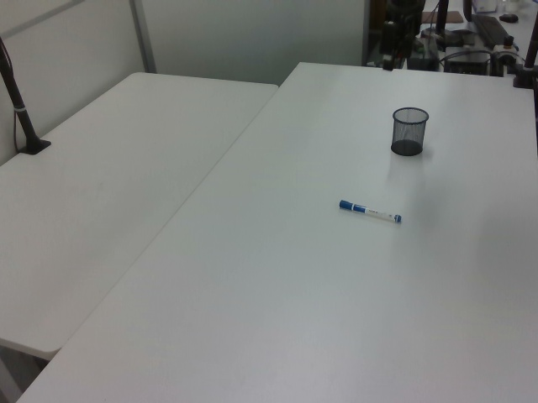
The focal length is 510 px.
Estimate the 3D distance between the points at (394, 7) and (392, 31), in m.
0.052
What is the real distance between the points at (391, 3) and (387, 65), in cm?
11.9
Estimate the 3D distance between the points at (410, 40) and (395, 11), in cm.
11.5
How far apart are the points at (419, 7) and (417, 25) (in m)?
0.098
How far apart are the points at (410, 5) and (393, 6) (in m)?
0.033
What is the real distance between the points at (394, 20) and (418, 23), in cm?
10.0
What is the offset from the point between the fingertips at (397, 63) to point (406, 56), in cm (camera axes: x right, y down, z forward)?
2.7, -2.2, 2.6
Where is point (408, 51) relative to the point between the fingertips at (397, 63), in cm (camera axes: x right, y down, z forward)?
3.0, -3.0, 1.7
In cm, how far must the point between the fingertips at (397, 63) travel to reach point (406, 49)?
4.7
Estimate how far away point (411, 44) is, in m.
1.115
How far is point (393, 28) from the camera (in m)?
1.004
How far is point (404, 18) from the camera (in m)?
1.032
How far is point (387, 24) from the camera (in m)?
1.010
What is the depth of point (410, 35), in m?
1.098
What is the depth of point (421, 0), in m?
1.005
